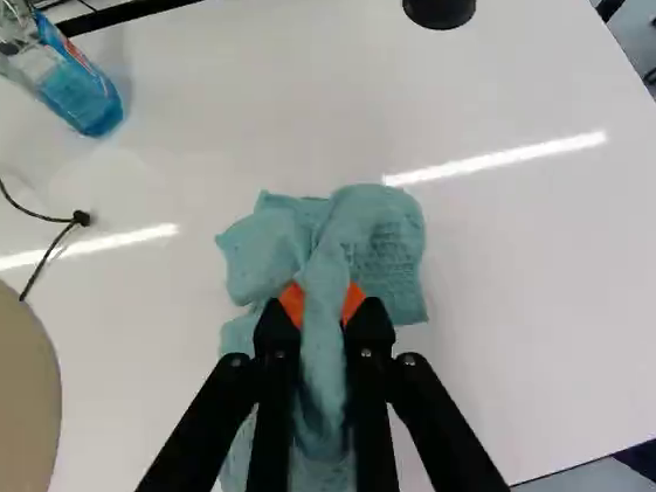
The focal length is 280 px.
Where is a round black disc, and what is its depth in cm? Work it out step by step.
Position in the image: (439, 2)
Opposite edges: (402, 3), (475, 3)
Size in pixels = 475 - 402 = 73 px
True size ≈ 9.0 cm
Depth = focal length * true size / size in pixels = 280 * 9.0 / 73 = 34.5 cm
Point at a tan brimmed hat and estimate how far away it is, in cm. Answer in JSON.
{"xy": [9, 438], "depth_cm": 22.8}
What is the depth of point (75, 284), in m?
0.274
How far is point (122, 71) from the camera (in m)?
0.341
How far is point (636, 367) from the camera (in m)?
0.237
